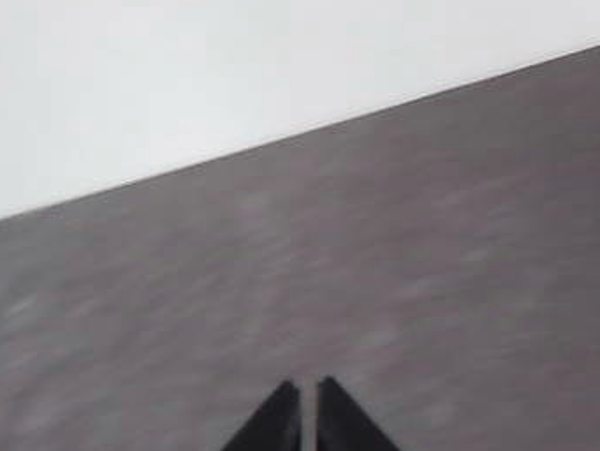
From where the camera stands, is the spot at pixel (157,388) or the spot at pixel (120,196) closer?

spot at pixel (157,388)

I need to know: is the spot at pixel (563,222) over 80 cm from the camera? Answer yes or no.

No.

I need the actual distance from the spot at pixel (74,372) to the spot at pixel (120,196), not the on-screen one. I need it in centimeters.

28.6

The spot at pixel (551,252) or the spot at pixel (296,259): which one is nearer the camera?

spot at pixel (551,252)

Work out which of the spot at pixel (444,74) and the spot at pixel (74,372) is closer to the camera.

spot at pixel (74,372)

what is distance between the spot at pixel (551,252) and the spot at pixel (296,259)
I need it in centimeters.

19.1

